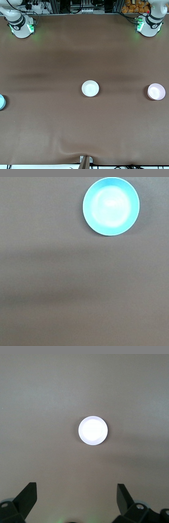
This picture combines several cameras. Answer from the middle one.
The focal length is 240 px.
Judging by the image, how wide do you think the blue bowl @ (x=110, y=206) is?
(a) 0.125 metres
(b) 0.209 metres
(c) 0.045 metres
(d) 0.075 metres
a
